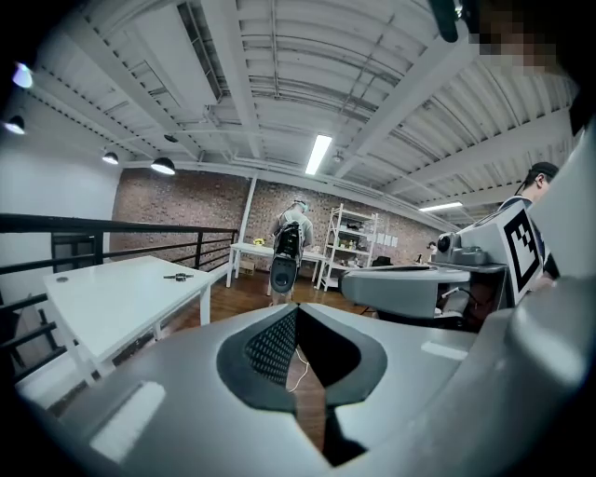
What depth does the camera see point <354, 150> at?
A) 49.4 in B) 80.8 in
B
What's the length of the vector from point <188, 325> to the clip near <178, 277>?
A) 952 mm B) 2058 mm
A
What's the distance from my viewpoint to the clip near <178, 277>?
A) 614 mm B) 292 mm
A
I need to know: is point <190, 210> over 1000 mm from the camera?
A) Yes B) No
A
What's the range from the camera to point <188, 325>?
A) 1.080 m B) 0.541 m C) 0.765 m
A
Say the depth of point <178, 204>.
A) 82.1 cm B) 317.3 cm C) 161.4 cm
B
